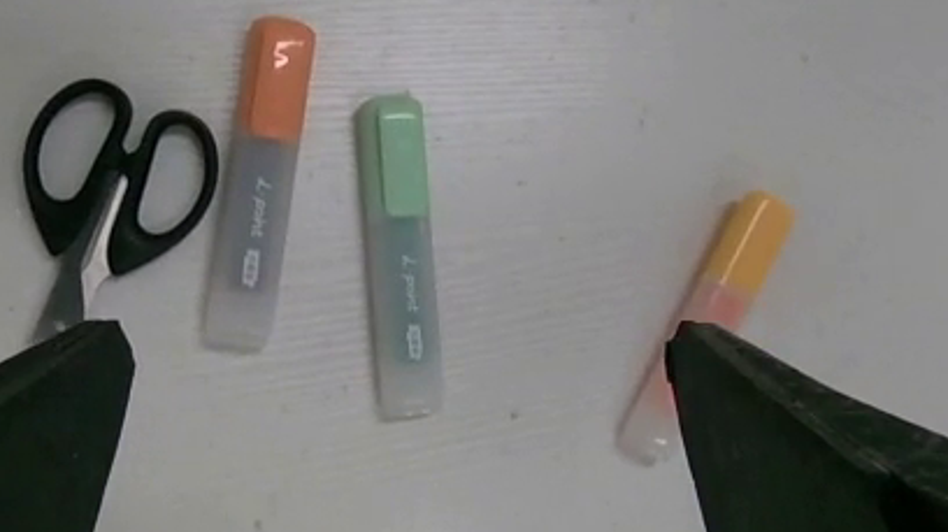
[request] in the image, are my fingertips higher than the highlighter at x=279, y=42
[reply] No
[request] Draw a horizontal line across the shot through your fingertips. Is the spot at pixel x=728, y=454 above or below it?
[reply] Below
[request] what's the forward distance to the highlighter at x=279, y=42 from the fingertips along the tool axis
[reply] 18cm
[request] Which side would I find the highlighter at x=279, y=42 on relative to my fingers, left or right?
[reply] Left
